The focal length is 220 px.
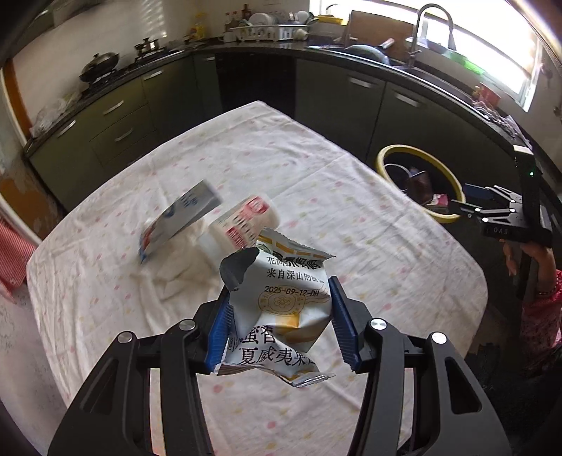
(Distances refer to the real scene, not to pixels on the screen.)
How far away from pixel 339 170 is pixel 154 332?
1.074 ft

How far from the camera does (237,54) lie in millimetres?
842

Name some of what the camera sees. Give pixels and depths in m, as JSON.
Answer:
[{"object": "tablecloth", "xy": [369, 218], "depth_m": 0.263}, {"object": "torn snack wrapper", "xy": [278, 309], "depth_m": 0.094}, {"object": "blue-and-white carton", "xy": [179, 218], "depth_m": 0.211}]

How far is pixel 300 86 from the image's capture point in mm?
801

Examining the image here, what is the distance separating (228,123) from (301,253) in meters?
0.356

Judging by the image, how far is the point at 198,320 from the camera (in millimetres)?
79

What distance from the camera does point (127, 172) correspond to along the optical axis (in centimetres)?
29.4

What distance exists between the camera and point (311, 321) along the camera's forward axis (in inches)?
3.72

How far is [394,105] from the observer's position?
23.44 inches

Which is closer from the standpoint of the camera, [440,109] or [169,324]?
[169,324]

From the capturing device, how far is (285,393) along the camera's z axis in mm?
155

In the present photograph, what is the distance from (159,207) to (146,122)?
4.243 feet

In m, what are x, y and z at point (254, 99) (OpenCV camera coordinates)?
(-0.135, -0.733, 1.030)

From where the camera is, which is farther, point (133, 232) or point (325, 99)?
point (325, 99)

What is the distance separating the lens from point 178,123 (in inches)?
51.55

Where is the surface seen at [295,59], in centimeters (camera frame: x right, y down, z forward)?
(7.2, -73.3, 70.0)

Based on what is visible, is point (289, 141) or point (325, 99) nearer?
point (289, 141)

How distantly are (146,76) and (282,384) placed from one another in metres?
1.571
